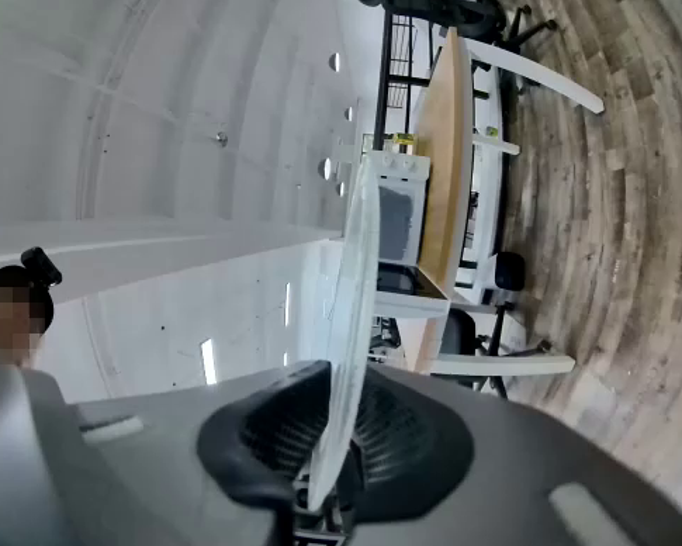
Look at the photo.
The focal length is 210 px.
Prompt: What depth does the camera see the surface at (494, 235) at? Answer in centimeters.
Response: 118.1 cm.

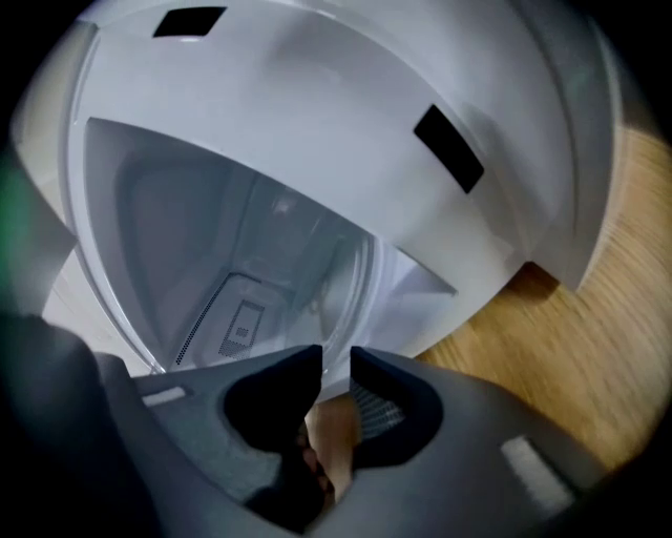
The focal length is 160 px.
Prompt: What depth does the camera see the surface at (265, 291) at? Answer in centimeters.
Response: 33.1 cm.

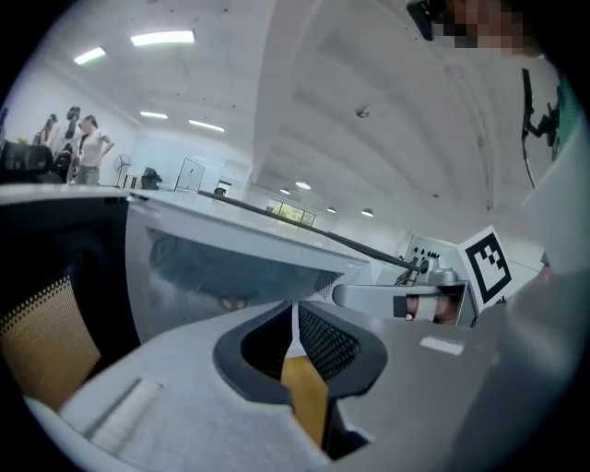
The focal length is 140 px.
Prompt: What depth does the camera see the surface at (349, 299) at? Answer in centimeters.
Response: 13.3 cm.

